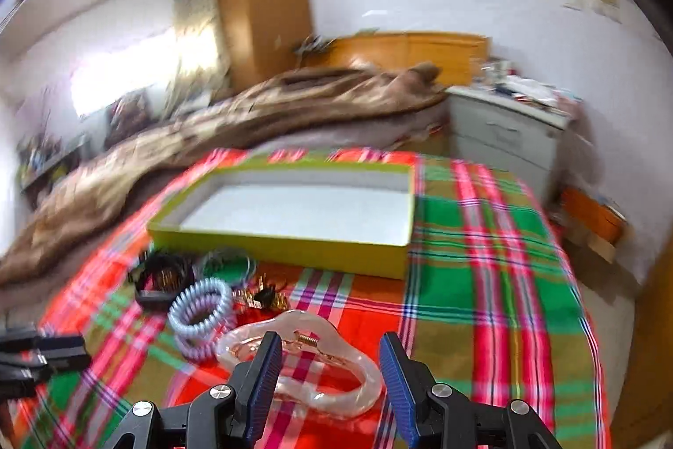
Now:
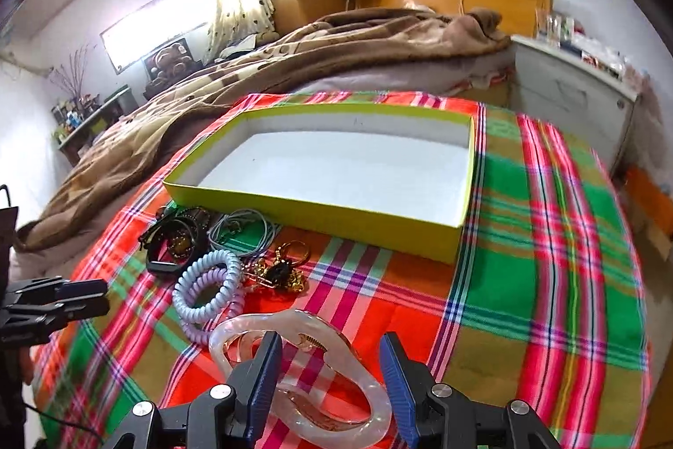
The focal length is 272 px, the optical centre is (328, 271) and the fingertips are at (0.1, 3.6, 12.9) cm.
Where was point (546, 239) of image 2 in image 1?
[478, 252]
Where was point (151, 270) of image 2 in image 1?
[140, 302]
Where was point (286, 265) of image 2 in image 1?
[270, 289]
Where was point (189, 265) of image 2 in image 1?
[182, 292]
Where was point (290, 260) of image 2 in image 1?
[273, 285]
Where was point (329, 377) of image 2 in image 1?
[318, 372]
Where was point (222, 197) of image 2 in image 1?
[208, 237]
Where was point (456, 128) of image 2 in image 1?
[398, 177]
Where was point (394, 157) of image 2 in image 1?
[348, 204]
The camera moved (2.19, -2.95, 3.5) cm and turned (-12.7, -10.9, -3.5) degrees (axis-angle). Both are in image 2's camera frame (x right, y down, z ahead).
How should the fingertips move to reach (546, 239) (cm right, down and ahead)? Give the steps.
Match in image 1: (478, 252)
Lens distortion: too large to triangulate
Estimated depth ≈ 14.5 cm
Right of the camera ≈ 15.3 cm
Down from the camera ≈ -2.2 cm
From the fingertips = (right, down, depth) - fingertips = (15.3, -2.2, 14.5) - (0.1, 3.6, 12.9) = (15.2, -5.8, 1.6) cm
Between the fingers? no
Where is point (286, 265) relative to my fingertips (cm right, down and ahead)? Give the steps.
Match in image 1: (270, 289)
Lens distortion: small
Corrected for the turn = (270, 289) rotated by (12.7, 10.9, 3.5) degrees = (323, 226)
Disparity in y = 226 - 265 = -39 px
Pixels from centre = 226 - 271 = -45 px
Depth = (focal length * move down - pixels from centre * move ahead) / disparity = (272 * (-2.95) - (-45) * 3.5) / (-39) = (-802.4 - (-157.5)) / (-39) = -644.9 / (-39) = 16.5 cm
Right of the camera = (x - centre x) * depth / focal length = (286 - 328) * 16.5 / 272 = -2.5 cm
Down from the camera = (y - centre y) * depth / focal length = (265 - 271) * 16.5 / 272 = -0.4 cm
From the fingertips = (right, down, depth) - fingertips = (-2.5, -0.4, 16.5) - (0.1, 3.6, 12.9) = (-2.6, -4.0, 3.6) cm
Between the fingers? no
